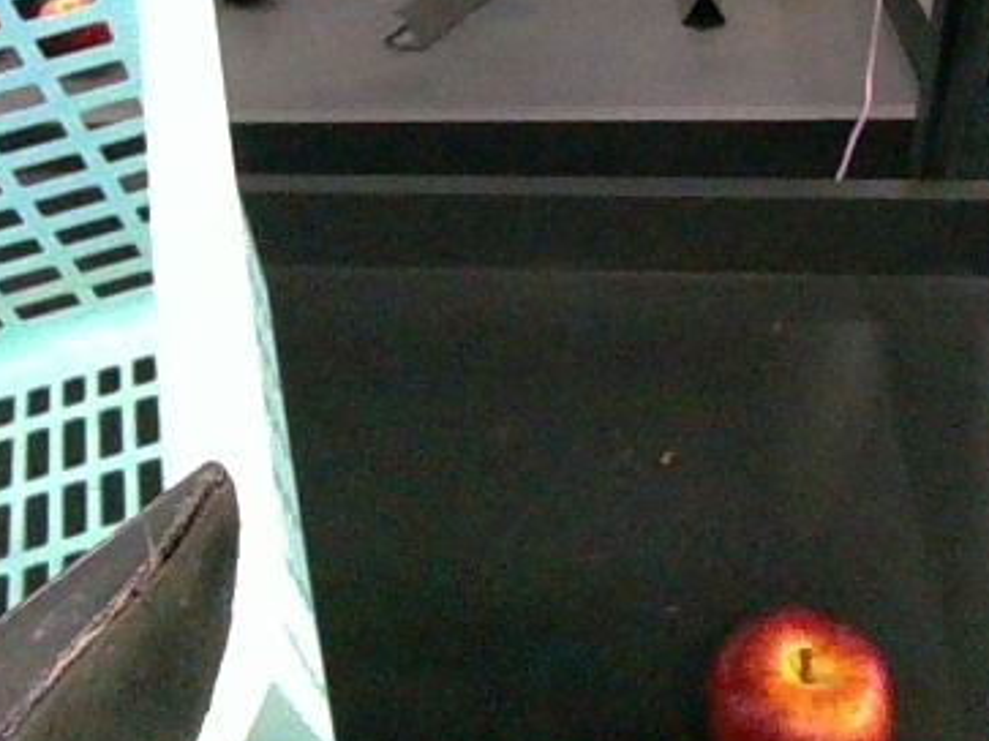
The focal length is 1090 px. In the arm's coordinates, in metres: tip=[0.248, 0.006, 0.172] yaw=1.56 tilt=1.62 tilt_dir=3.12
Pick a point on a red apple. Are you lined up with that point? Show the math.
Red apple: pixel (799, 704)
Spot straight below the gripper: below the picture
Gap right in the picture ≈ 0.070 m
Gap up in the picture ≈ 0.250 m
Picture right, in the arm's axes = (cos(yaw), sin(yaw)) = (cos(1.56), sin(1.56)) = (0.011, 1.000)
Picture up, in the arm's axes = (-sin(yaw), cos(yaw)) = (-1.000, 0.011)
Move = gap right · picture right + gap up · picture up = 0.070 · (0.011, 1.000) + 0.250 · (-1.000, 0.011) = (-0.249, 0.073) m
Target = tip + move = (0.248, 0.006) + (-0.249, 0.073) = (-0.001, 0.079) m
Distance to move = √((-0.249)² + 0.073²) = 0.259 m
Lined up (within 0.02 m)? 0.259 ≥ 0.02, so no
